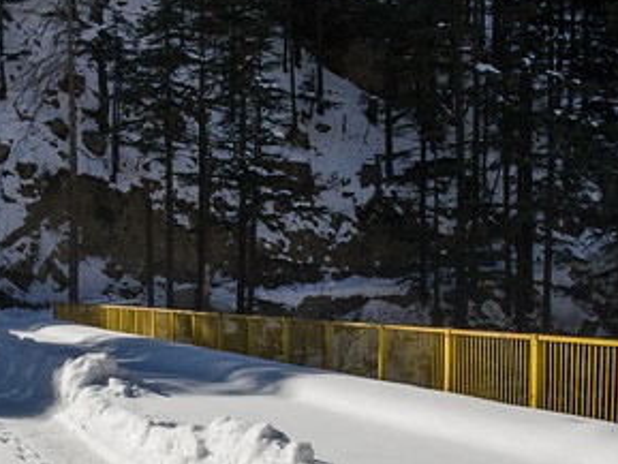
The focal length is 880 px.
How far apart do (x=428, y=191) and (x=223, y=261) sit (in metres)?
11.1

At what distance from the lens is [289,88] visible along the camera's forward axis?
55585 mm

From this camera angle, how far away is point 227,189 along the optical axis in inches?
1449

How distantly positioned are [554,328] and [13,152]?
28281 millimetres

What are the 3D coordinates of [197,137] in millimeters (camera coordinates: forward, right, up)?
(37747, -4765, 3937)

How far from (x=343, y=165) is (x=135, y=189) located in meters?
12.4

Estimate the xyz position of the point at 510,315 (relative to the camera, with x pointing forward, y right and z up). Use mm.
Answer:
(34958, 7227, -3214)

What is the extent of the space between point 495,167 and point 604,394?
21760mm

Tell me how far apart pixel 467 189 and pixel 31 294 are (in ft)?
72.2

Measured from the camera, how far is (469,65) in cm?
3197

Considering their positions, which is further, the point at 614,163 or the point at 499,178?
the point at 499,178

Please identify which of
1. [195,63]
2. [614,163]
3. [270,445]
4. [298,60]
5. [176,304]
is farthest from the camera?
[298,60]

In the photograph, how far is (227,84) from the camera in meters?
36.9

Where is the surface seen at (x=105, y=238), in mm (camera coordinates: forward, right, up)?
(46403, -10819, -286)

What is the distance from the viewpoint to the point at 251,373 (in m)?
15.4

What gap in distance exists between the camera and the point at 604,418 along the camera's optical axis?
11.4 m

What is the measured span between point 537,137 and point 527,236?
3922 mm

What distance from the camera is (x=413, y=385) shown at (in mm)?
14169

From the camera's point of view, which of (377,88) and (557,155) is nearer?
(557,155)

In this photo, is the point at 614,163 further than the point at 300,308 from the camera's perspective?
No

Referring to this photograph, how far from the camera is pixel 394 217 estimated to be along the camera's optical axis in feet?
163

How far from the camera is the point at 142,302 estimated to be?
144 feet

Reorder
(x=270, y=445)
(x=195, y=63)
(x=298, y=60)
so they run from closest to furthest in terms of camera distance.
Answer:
(x=270, y=445) < (x=195, y=63) < (x=298, y=60)
